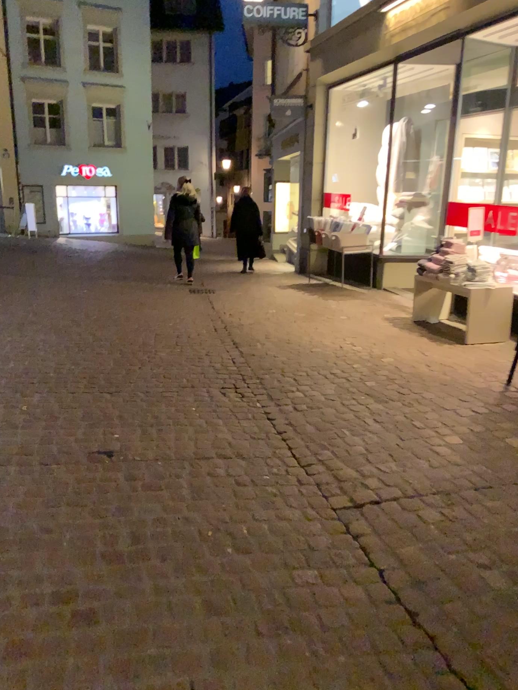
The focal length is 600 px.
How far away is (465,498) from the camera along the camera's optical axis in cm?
268

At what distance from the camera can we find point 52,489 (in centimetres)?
261

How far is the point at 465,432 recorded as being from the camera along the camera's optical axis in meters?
3.36

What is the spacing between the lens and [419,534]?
2406 millimetres

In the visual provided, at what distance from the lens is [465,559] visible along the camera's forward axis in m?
2.24

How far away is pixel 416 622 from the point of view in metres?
1.92

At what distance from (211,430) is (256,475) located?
601mm

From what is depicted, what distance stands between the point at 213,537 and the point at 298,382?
80.3 inches

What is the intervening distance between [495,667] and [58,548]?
1.50m

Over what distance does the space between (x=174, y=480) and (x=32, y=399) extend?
1349 mm

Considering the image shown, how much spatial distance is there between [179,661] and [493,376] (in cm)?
328

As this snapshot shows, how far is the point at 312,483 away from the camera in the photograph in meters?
2.81

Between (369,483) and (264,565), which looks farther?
(369,483)

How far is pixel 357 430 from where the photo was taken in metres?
3.43

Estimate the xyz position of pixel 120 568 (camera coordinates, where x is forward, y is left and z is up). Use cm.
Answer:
(208, 48, -78)

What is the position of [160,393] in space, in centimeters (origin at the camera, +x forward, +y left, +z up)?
(393, 65, -32)

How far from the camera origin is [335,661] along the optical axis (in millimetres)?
1741

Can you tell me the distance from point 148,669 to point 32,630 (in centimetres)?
38

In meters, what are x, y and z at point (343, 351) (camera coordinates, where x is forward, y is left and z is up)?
(4.94, -0.70, -0.05)
